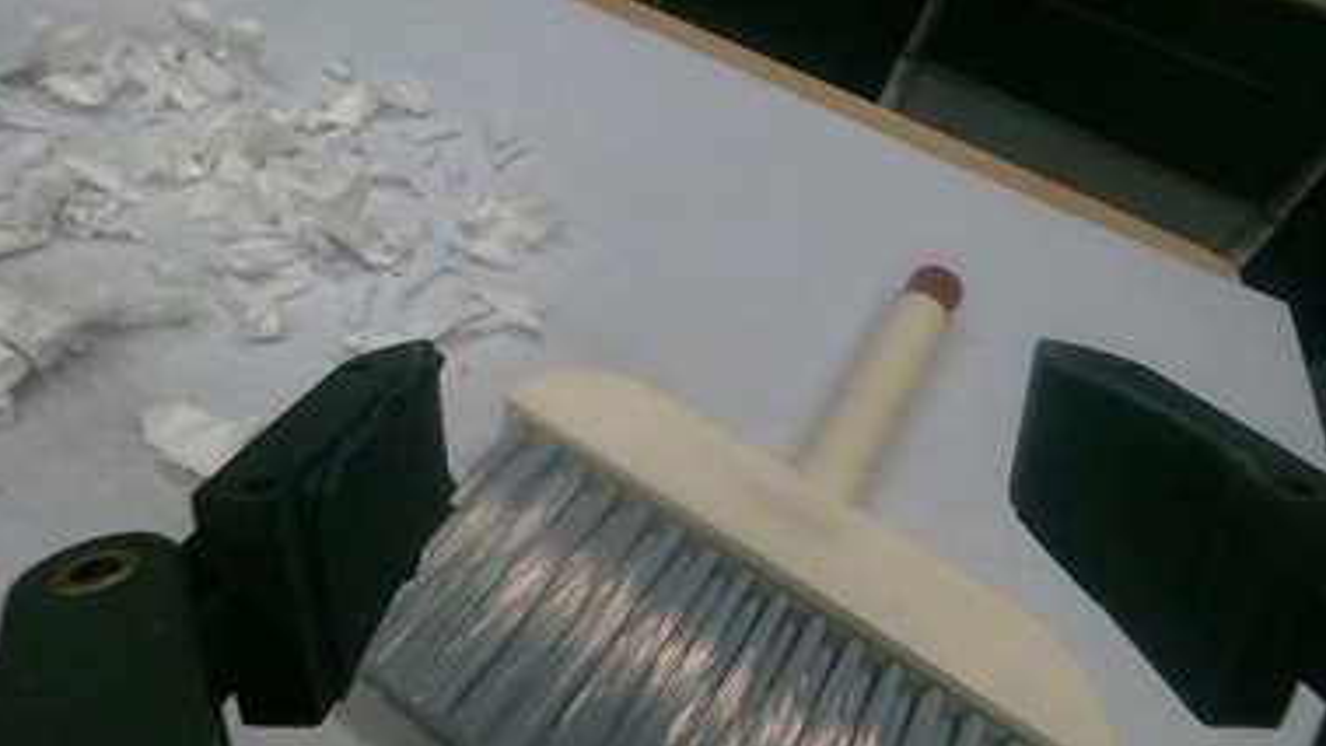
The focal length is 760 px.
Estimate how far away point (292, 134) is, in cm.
29.6
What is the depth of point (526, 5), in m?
0.459
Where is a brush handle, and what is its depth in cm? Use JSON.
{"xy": [865, 415], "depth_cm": 24.9}
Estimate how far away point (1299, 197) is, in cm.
135.8
